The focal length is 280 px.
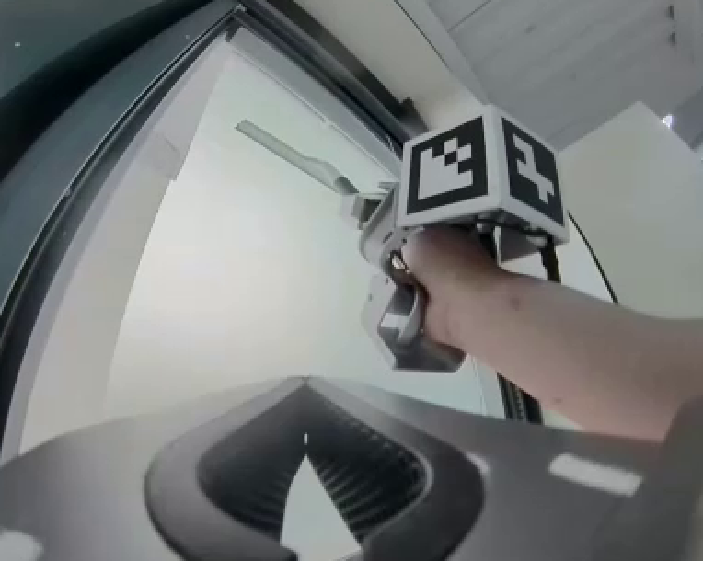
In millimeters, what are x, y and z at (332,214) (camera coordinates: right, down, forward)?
(-28, -100, 413)

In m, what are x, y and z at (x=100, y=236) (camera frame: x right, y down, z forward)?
(-0.178, -0.027, 0.149)

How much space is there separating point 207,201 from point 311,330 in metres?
0.169

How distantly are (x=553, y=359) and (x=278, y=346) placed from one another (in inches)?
8.12

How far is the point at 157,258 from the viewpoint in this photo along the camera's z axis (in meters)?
0.183

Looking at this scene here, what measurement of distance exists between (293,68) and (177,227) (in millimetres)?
435

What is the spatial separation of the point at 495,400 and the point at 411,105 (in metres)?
1.222

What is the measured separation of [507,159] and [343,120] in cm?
54.0

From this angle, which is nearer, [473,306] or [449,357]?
[473,306]

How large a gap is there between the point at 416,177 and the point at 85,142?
0.603 feet

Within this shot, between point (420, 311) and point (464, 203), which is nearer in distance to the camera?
point (464, 203)

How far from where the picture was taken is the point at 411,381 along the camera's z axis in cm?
40.1

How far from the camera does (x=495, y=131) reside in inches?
4.71

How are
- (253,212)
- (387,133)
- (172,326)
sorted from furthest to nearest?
1. (387,133)
2. (253,212)
3. (172,326)

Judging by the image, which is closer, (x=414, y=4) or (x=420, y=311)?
(x=420, y=311)

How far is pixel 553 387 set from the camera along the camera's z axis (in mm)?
124

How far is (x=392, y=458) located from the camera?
7.1 centimetres

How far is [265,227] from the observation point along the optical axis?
292 millimetres

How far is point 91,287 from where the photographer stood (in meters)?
0.136

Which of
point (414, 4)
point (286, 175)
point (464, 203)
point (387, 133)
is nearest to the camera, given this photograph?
point (464, 203)

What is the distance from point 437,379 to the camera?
46.8 centimetres

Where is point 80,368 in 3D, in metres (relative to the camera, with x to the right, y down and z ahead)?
(-0.158, 0.059, 0.118)

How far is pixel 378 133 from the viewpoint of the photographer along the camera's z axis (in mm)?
565
